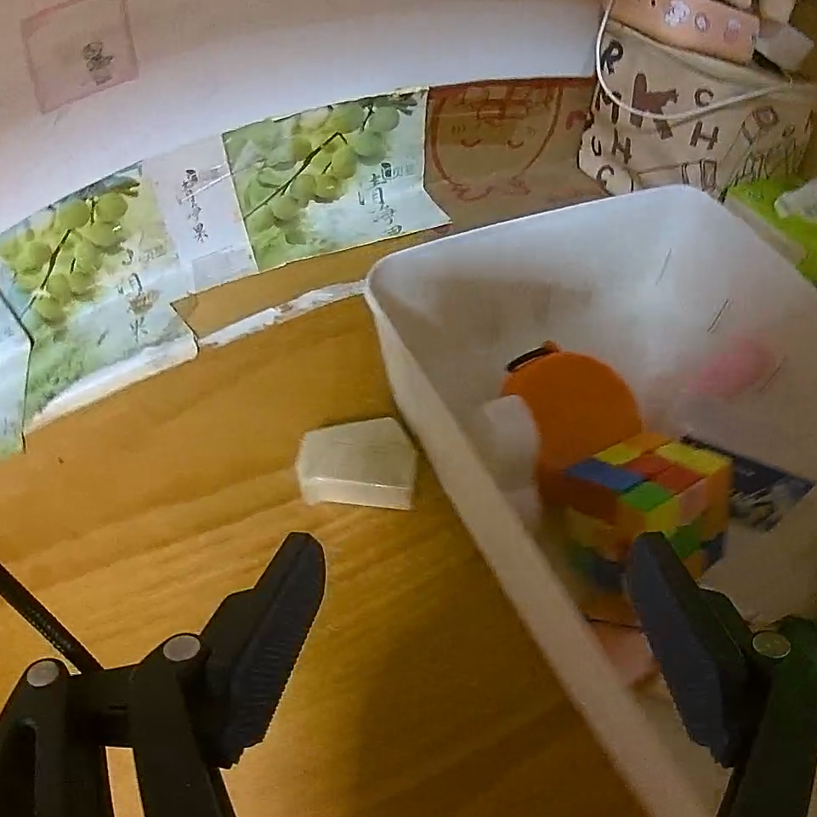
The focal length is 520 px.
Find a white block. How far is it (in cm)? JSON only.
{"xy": [357, 463], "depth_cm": 25.3}
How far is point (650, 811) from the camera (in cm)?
17.8
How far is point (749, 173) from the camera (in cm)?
37.7
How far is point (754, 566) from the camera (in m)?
0.246
